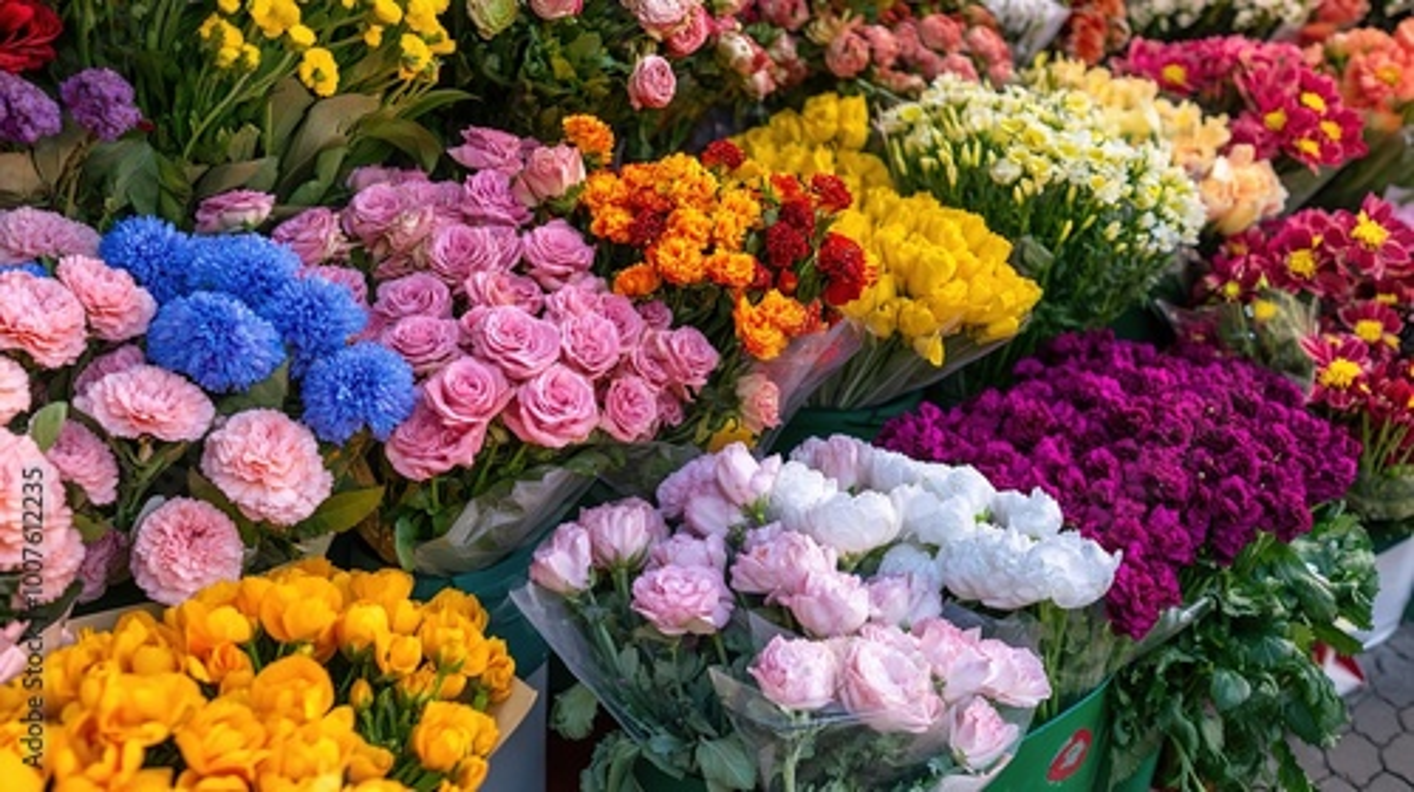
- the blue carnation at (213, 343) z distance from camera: 4 feet.
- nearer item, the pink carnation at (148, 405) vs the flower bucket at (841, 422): The pink carnation.
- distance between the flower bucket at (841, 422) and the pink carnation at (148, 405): 2 feet.
